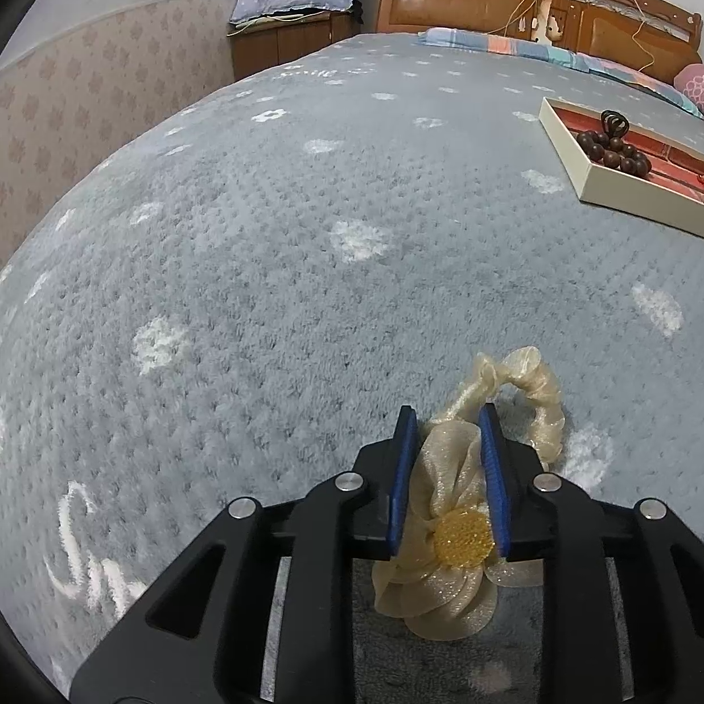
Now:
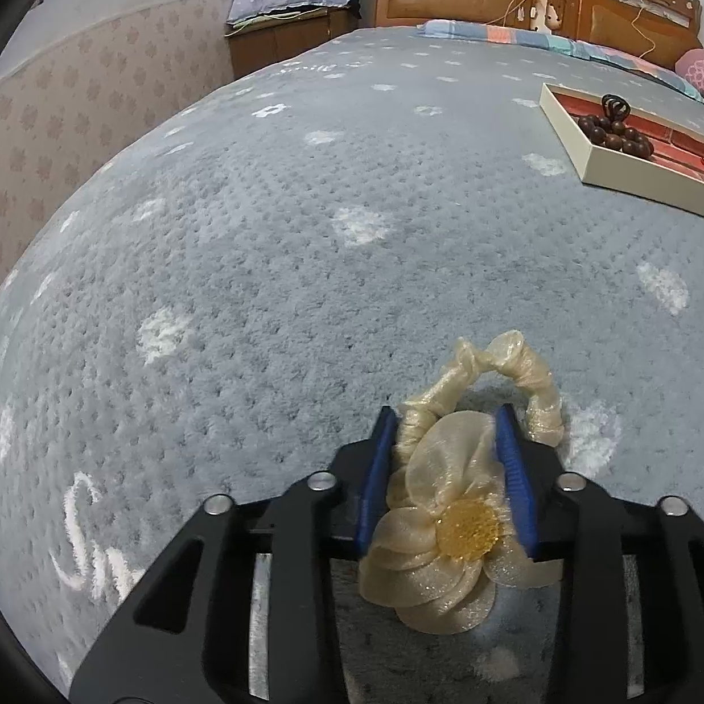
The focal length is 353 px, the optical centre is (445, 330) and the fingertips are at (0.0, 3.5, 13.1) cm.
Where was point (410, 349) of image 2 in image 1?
[407, 369]
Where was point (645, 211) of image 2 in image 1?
[641, 232]
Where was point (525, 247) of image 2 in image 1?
[522, 268]
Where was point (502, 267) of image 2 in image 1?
[499, 288]
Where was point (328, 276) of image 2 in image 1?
[326, 292]
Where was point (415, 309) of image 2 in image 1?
[413, 329]
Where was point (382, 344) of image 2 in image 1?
[379, 363]
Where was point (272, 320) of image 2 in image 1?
[269, 335]
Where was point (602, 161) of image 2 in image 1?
[601, 180]
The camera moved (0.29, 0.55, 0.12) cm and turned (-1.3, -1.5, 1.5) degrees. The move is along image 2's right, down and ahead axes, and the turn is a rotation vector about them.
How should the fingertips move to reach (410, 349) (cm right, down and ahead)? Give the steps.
Match in image 1: (407, 369)
Lens distortion: small
With the camera's turn undone = (407, 369) rotated by (1.3, 1.5, -1.5) degrees = (417, 362)
Shift in y = 362 − 349 = 13 px
Pixels from centre = 362 − 330 = 32 px
Depth = (focal length × move down − pixels from centre × move ahead) / shift = (353 × 0.55 − 32 × 0.12) / 13 = (194.15 − 3.84) / 13 = 190.31 / 13 = 14.6 cm
Right of the camera = (x − centre x) × depth / focal length = (410 − 445) × 14.6 / 353 = -1.4 cm
Down from the camera = (y − centre y) × depth / focal length = (349 − 330) × 14.6 / 353 = 0.8 cm
From the fingertips = (right, down, depth) − fingertips = (-1.4, 0.8, 14.6) − (0.0, 3.5, 13.1) = (-1.4, -2.7, 1.5) cm
Is that point where the fingertips would close? no
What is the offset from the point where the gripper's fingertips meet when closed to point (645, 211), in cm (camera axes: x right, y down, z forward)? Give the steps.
Match in image 1: (641, 232)
Lens distortion: too large to triangulate
Estimated depth ≈ 24.3 cm
Right of the camera ≈ 16.3 cm
Down from the camera ≈ -9.7 cm
From the fingertips = (right, down, depth) − fingertips = (16.3, -9.7, 24.3) − (0.0, 3.5, 13.1) = (16.3, -13.2, 11.2) cm
Is that point where the fingertips would close? no
